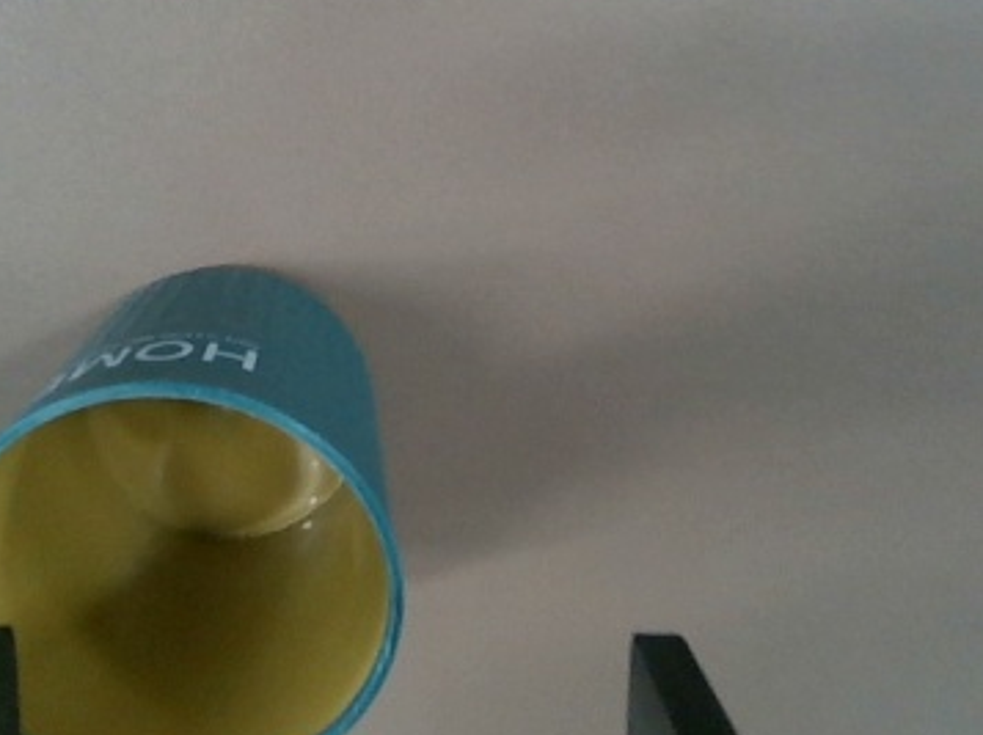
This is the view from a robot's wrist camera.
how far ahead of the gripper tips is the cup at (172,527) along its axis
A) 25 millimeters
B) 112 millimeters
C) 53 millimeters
B) 112 millimeters
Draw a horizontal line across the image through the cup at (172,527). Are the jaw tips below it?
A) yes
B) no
A) yes
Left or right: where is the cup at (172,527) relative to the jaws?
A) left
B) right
A) left
